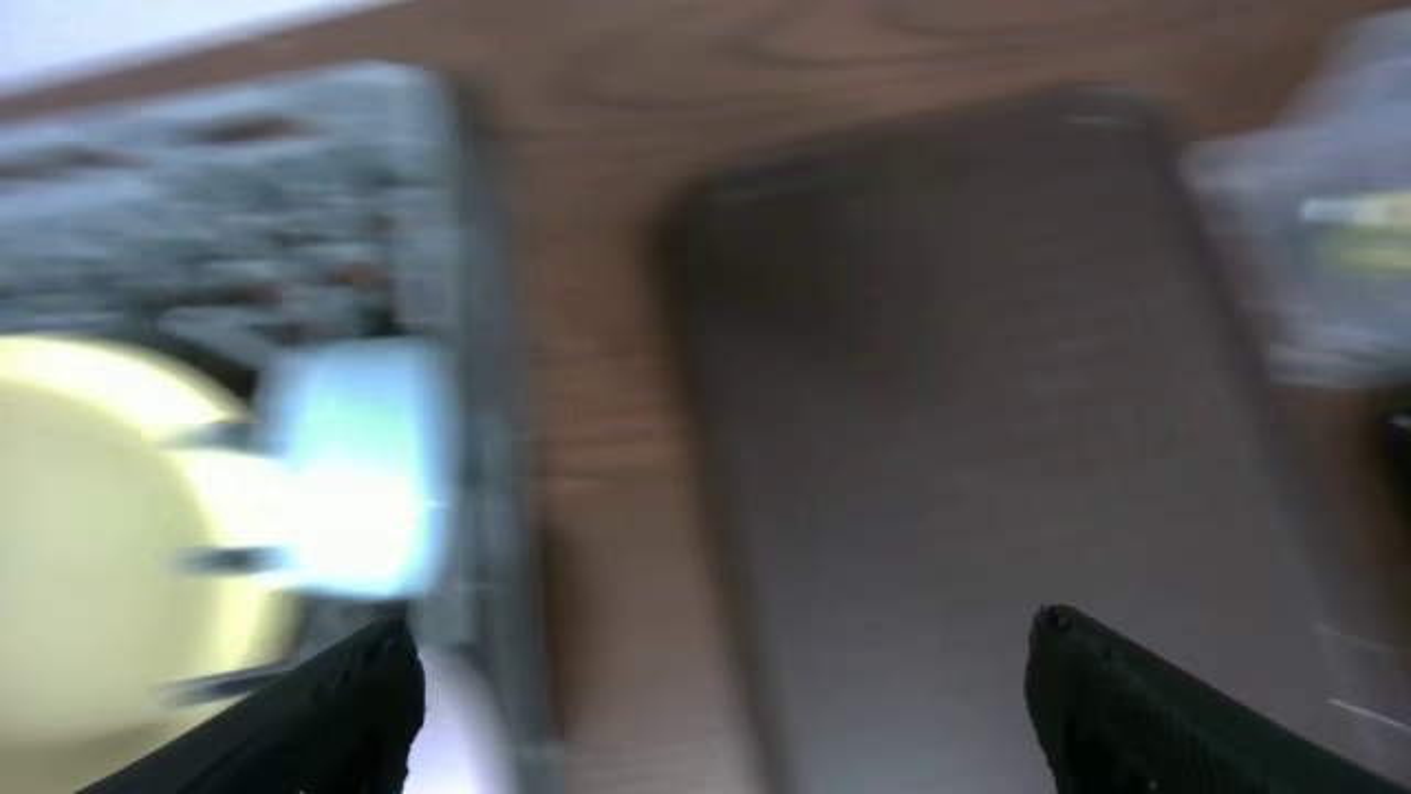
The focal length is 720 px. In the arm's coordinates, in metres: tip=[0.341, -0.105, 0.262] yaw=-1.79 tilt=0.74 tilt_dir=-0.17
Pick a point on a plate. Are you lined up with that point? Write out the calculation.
Plate: pixel (91, 532)
Going straight down, the gripper lands at: (730, 617)
Error right in the picture ≈ -0.279 m
Error up in the picture ≈ 0.034 m
Picture right, in the arm's axes = (cos(yaw), sin(yaw)) = (cos(-1.79), sin(-1.79)) = (-0.217, -0.976)
Picture up, in the arm's axes = (-sin(yaw), cos(yaw)) = (0.976, -0.217)
Move = error right × picture right + error up × picture up = -0.279 × (-0.217, -0.976) + 0.034 × (0.976, -0.217) = (0.094, 0.265) m
New position = tip + move = (0.341, -0.105) + (0.094, 0.265) = (0.435, 0.160) m
Distance to move = √(0.094² + 0.265²) = 0.281 m
Lined up (within 0.02 m)? 0.281 ≥ 0.02, so no
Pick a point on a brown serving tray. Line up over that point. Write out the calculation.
Brown serving tray: pixel (991, 420)
Going straight down, the gripper lands at: (730, 617)
Error right in the picture ≈ 0.134 m
Error up in the picture ≈ 0.097 m
Picture right, in the arm's axes = (cos(yaw), sin(yaw)) = (cos(-1.79), sin(-1.79)) = (-0.217, -0.976)
Picture up, in the arm's axes = (-sin(yaw), cos(yaw)) = (0.976, -0.217)
Move = error right × picture right + error up × picture up = 0.134 × (-0.217, -0.976) + 0.097 × (0.976, -0.217) = (0.066, -0.152) m
New position = tip + move = (0.341, -0.105) + (0.066, -0.152) = (0.407, -0.257) m
Distance to move = √(0.066² + (-0.152)²) = 0.166 m
Lined up to begin with (within 0.02 m)? 0.166 ≥ 0.02, so no
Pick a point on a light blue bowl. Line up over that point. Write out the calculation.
Light blue bowl: pixel (353, 464)
Going straight down, the gripper lands at: (730, 617)
Error right in the picture ≈ -0.140 m
Error up in the picture ≈ 0.056 m
Picture right, in the arm's axes = (cos(yaw), sin(yaw)) = (cos(-1.79), sin(-1.79)) = (-0.217, -0.976)
Picture up, in the arm's axes = (-sin(yaw), cos(yaw)) = (0.976, -0.217)
Move = error right × picture right + error up × picture up = -0.140 × (-0.217, -0.976) + 0.056 × (0.976, -0.217) = (0.085, 0.124) m
New position = tip + move = (0.341, -0.105) + (0.085, 0.124) = (0.426, 0.019) m
Distance to move = √(0.085² + 0.124²) = 0.150 m
Lined up to begin with (within 0.02 m)? 0.150 ≥ 0.02, so no
